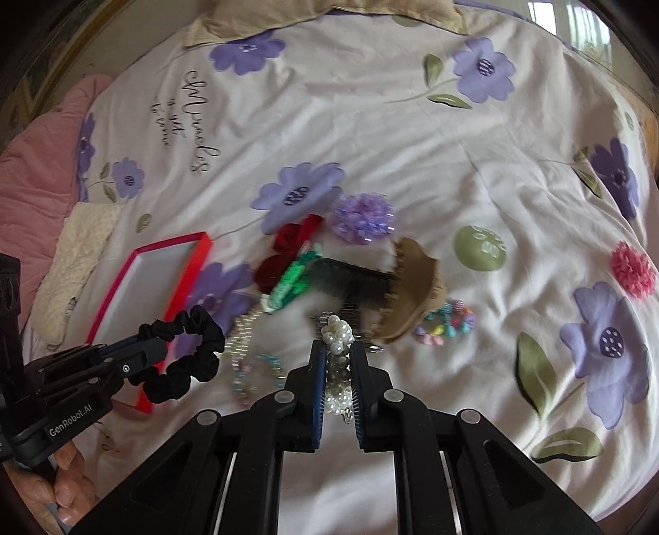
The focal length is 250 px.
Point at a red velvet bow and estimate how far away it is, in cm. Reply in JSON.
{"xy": [291, 236], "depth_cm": 34.2}
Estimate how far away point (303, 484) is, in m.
0.139
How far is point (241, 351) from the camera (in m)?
0.257
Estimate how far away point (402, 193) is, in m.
0.344
